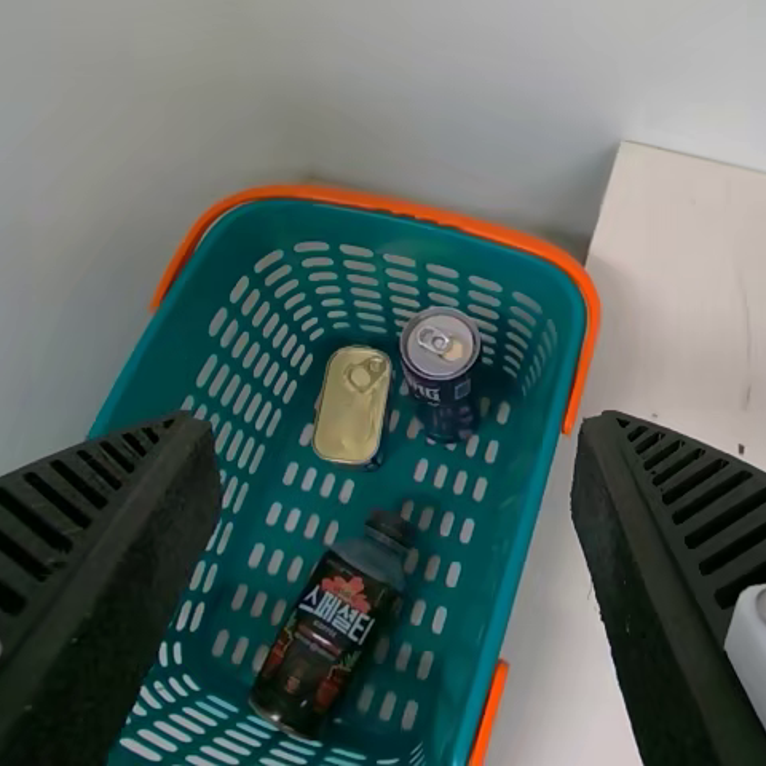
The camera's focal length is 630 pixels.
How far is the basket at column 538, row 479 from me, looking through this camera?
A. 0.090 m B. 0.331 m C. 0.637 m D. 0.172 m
B. 0.331 m

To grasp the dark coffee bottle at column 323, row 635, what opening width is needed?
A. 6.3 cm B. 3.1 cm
A. 6.3 cm

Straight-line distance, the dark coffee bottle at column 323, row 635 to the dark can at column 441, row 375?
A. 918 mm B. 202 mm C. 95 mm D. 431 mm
B. 202 mm

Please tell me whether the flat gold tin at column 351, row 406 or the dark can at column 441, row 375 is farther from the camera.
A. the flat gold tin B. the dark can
A. the flat gold tin

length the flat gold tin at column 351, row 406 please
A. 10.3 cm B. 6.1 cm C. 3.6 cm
A. 10.3 cm

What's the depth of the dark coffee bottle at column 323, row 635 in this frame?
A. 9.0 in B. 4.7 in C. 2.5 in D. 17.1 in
D. 17.1 in

